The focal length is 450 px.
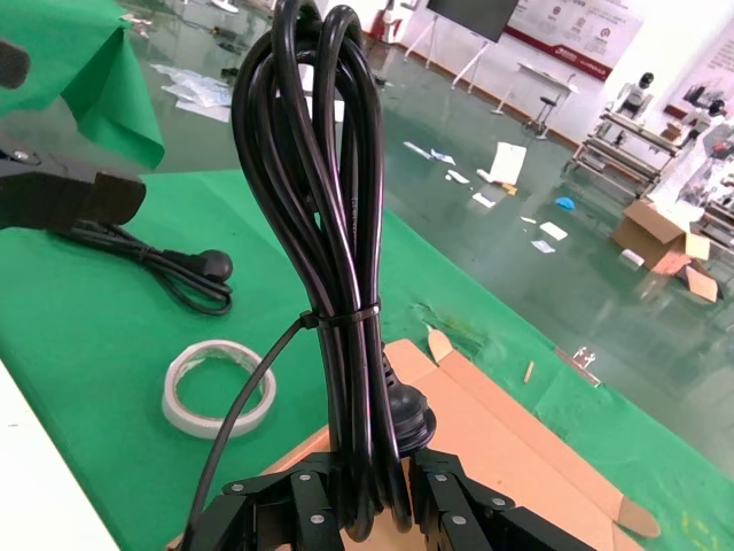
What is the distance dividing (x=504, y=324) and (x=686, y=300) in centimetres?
394.3

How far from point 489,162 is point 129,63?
12.886 feet

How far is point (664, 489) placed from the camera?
51.6 cm

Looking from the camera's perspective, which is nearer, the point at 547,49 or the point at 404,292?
the point at 404,292

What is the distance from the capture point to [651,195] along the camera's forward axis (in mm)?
4864

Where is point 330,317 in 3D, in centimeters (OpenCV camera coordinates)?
(-1.1, 1.1, 12.8)

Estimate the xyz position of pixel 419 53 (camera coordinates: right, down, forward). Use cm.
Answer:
(82.7, -374.5, 744.3)

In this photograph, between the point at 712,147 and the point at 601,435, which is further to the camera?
the point at 712,147

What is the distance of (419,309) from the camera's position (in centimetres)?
60.8

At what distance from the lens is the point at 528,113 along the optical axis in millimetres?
6939

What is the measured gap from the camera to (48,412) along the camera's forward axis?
316 mm

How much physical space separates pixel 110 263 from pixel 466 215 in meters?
3.026

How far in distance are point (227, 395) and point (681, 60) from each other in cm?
752.9

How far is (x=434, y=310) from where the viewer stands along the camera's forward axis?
2.043 ft

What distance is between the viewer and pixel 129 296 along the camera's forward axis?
426 millimetres

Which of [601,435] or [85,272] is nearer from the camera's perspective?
[85,272]

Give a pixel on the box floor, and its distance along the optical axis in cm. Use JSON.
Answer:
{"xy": [482, 425], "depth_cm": 46.4}

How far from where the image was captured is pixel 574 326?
262.3 cm
